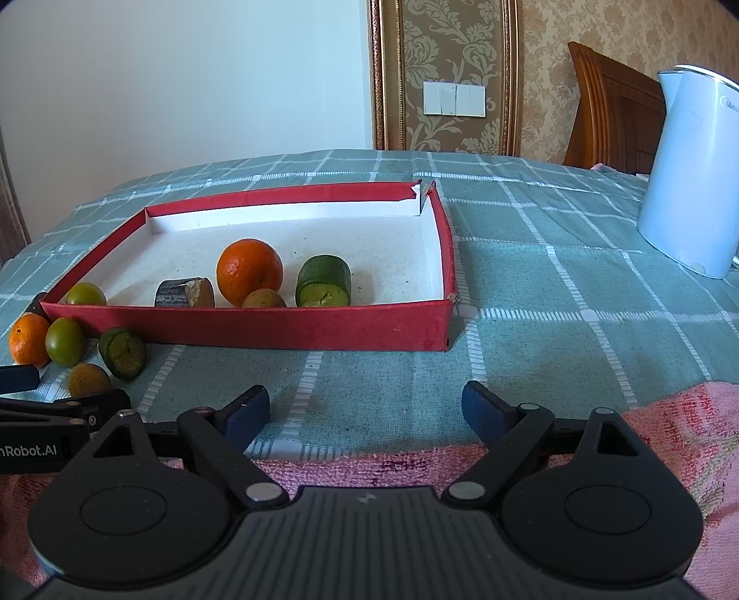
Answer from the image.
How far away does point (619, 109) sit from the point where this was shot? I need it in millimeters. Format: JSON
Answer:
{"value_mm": 700}
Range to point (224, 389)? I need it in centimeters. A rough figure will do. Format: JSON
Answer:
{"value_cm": 16}
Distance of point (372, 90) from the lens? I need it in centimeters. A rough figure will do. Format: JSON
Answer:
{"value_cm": 68}
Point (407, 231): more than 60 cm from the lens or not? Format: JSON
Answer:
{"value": false}
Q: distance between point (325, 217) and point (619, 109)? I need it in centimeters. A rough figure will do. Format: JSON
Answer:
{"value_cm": 103}
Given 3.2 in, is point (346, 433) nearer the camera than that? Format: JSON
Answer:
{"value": false}
